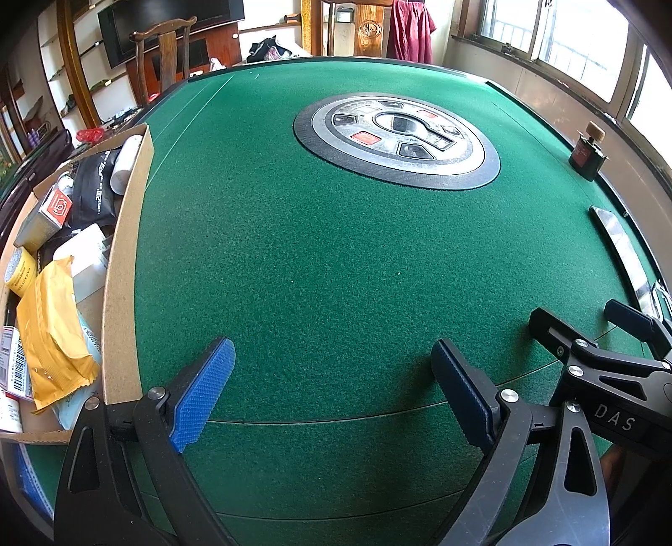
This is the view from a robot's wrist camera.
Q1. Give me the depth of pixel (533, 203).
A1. 7.2 inches from the camera.

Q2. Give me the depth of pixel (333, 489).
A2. 3.2 inches from the camera.

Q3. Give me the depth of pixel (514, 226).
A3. 6.5 inches from the camera.

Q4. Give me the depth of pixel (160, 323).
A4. 4.8 inches from the camera.

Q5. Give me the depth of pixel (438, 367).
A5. 4.0 inches from the camera.

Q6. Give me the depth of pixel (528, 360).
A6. 4.3 inches from the camera.

